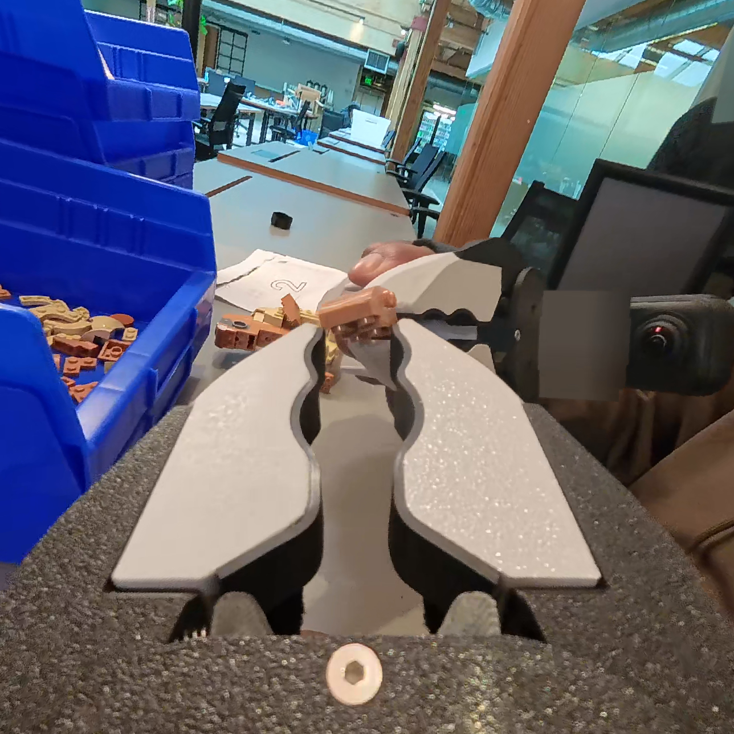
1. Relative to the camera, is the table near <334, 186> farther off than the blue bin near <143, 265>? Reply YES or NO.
YES
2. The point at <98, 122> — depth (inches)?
11.8 inches
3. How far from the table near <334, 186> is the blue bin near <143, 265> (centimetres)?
157.5 centimetres
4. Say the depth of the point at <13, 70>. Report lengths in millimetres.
277 millimetres
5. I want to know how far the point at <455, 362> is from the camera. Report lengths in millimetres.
108 millimetres
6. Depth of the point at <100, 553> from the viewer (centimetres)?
6.6 centimetres
